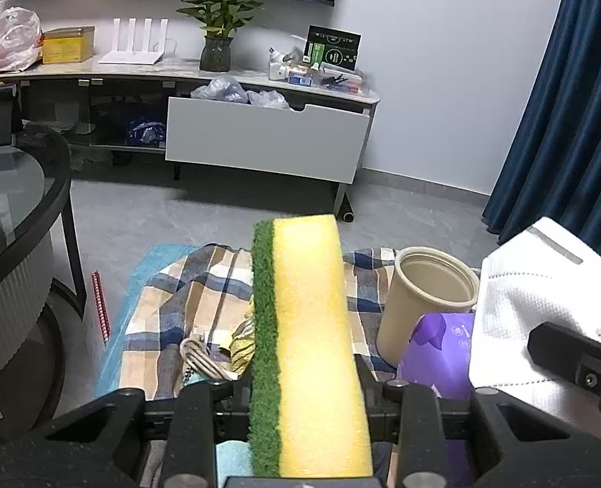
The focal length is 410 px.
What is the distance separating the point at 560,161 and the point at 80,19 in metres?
2.026

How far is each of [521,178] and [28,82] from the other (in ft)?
6.480

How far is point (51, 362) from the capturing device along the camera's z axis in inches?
27.60

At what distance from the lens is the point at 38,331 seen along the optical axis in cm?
75.7

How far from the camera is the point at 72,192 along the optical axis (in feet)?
4.353

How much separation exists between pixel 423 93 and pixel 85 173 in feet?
4.741

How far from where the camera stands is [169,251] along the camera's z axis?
47.8 centimetres

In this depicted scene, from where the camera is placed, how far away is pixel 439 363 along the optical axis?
0.895 feet

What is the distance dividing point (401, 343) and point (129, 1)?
1622 millimetres

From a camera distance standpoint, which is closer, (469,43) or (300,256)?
(300,256)

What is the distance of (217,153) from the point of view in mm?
1218

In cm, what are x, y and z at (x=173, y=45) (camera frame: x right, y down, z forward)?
(-50.3, -79.7, 140.7)

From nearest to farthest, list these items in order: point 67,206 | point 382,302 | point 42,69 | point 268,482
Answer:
point 268,482
point 382,302
point 67,206
point 42,69

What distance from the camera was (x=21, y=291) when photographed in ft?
1.626

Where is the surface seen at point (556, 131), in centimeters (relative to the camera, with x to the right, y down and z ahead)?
(96.5, -44.0, 125.8)

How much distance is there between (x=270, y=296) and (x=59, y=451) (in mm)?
63

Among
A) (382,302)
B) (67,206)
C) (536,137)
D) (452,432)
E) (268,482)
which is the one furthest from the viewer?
(536,137)

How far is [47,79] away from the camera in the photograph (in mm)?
1143

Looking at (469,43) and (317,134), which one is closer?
(317,134)

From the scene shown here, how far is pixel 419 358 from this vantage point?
28.1 centimetres

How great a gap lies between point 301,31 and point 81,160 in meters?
1.004

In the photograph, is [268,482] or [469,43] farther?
[469,43]

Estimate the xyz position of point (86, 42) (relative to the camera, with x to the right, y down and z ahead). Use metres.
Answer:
(-0.838, -0.805, 1.270)
